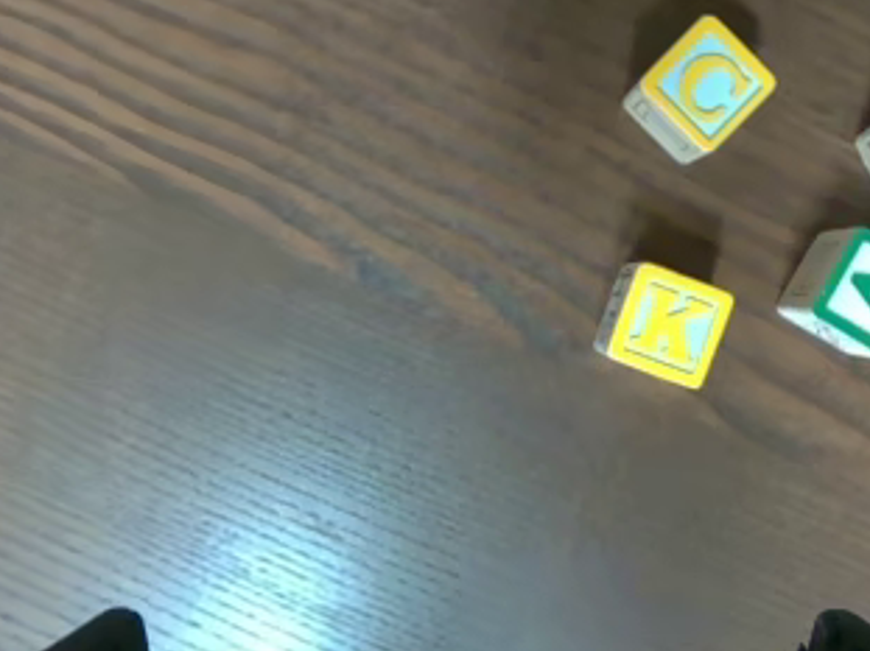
The yellow-topped cube at <706, 85> is the target; the vertical direction the block at <669, 311> needs to travel in the image is up.
Centring the block at <669, 311> horizontally in the photo means moving it to the left.
In order to be centred horizontally, the yellow-topped cube at <706, 85> would have to be shifted to the left.
